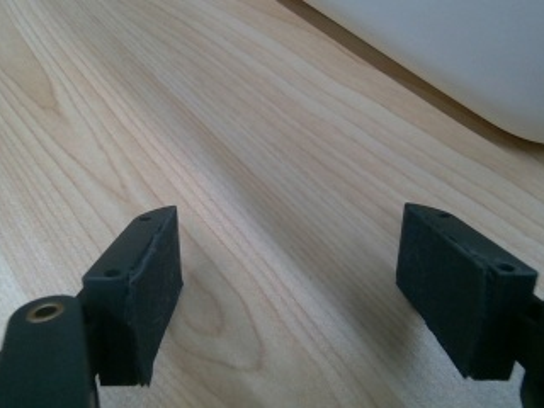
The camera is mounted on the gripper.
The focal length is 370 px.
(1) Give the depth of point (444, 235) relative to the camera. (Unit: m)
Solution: Point (444, 235) appears at a camera distance of 0.076 meters.
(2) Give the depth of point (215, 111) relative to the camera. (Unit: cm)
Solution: Seen from the camera, point (215, 111) lies at a depth of 13.9 centimeters.
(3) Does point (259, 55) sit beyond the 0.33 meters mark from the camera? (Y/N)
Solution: N
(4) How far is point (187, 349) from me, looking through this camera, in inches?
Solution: Point (187, 349) is at a depth of 3.8 inches.
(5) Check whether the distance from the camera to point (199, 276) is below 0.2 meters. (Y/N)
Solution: Y
